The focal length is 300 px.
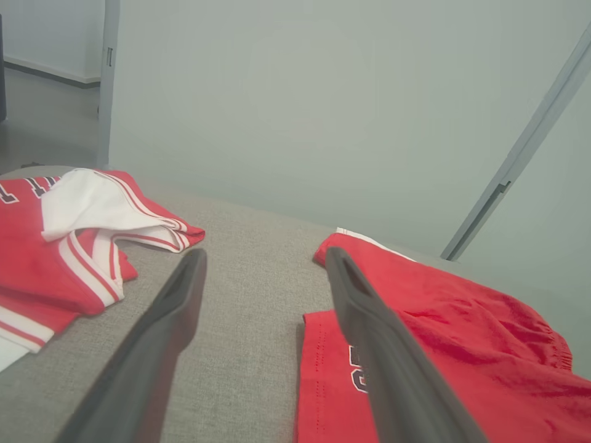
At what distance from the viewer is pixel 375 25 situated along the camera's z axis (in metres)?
0.613

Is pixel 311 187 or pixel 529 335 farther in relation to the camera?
pixel 311 187

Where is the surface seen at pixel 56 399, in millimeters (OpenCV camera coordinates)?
(-143, 107, 168)

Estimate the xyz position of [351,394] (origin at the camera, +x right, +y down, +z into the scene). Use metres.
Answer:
(0.041, 0.128, 0.230)

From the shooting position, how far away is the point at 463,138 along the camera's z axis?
76.0 centimetres

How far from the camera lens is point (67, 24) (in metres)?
1.855

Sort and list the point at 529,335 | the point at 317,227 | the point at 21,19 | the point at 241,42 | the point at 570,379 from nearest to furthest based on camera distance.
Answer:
the point at 570,379
the point at 529,335
the point at 317,227
the point at 241,42
the point at 21,19

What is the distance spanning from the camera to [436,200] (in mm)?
835

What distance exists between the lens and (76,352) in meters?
0.192

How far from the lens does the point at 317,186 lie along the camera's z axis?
77.7 cm

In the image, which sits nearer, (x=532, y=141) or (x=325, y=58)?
(x=325, y=58)

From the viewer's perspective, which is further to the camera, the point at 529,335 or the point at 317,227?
the point at 317,227

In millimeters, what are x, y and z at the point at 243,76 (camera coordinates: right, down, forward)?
(-111, -307, 630)

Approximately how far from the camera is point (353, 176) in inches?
30.53

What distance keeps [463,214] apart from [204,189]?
696mm

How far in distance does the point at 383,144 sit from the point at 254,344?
0.619m

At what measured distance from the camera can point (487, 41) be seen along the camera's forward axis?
2.163 feet

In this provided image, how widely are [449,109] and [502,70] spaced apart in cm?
13.7

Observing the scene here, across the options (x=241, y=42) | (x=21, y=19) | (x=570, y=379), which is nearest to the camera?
(x=570, y=379)

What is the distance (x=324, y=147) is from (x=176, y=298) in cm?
68.4

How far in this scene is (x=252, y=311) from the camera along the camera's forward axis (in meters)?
0.277

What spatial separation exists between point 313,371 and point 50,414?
0.170 meters

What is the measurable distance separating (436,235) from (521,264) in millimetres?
317
